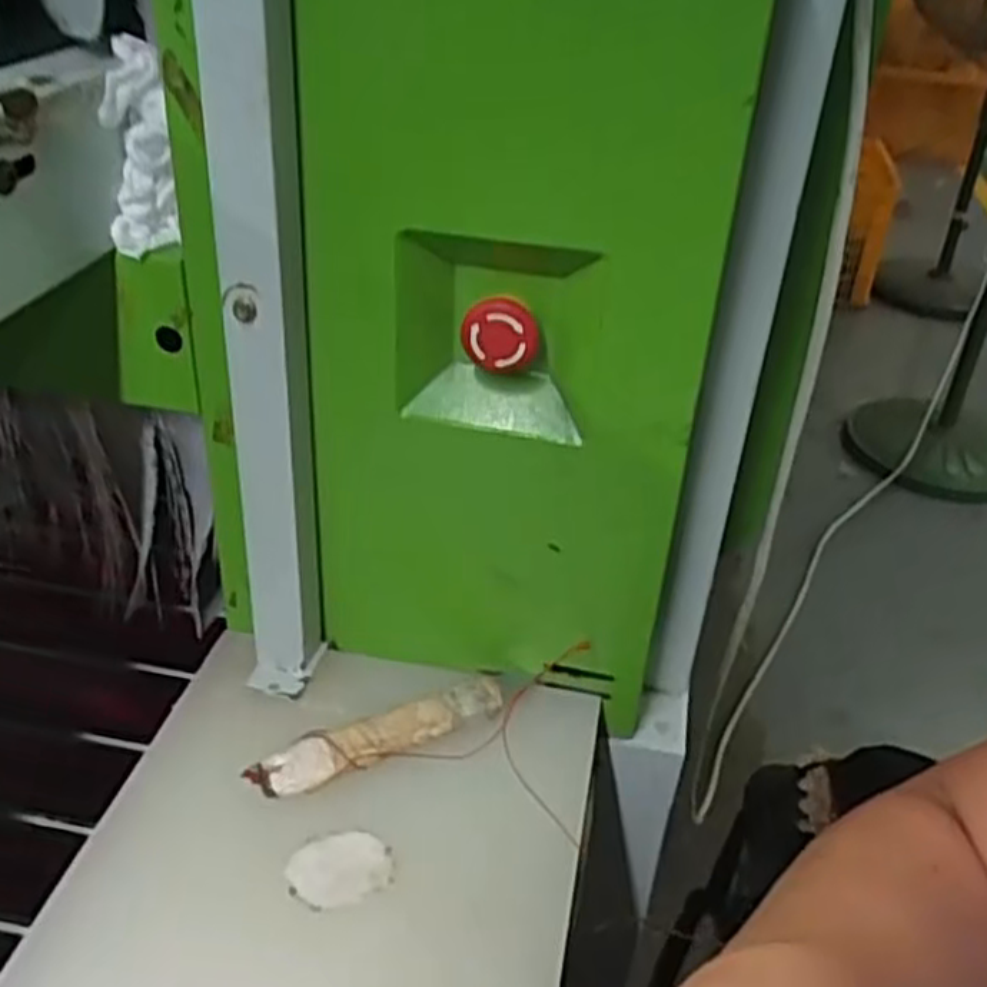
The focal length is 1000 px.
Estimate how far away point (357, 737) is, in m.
0.543
